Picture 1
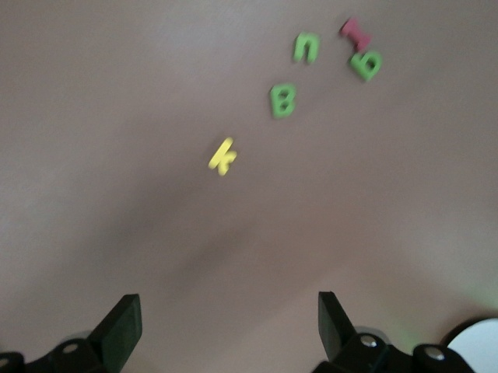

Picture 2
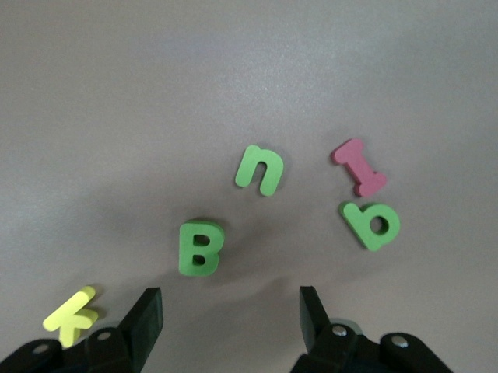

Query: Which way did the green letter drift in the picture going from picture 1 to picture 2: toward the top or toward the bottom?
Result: toward the bottom
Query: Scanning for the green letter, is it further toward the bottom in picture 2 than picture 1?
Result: yes
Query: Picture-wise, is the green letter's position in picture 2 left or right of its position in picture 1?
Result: left
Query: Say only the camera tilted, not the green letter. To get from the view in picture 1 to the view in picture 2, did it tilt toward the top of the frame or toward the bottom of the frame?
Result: toward the top of the frame
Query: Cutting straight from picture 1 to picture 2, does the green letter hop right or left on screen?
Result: left
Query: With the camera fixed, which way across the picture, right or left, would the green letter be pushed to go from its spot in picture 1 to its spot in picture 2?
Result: left
